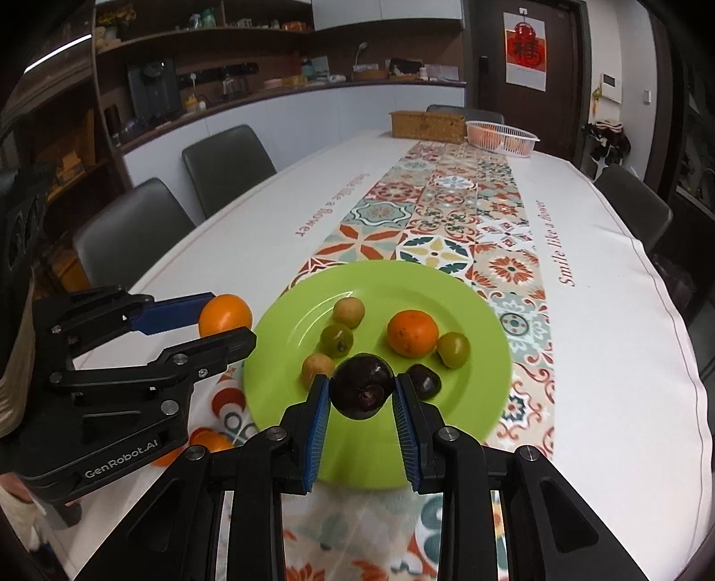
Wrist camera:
Seen from the camera, the patterned floral cloth runner at x=447, y=208 lies at a depth of 41 centimetres.
Of the dark plum at x=363, y=382 and the plate at x=361, y=452, the more remote from the camera is the plate.
The distance of the plate at x=361, y=452 from the patterned floral cloth runner at x=447, y=208 is about 39 centimetres.
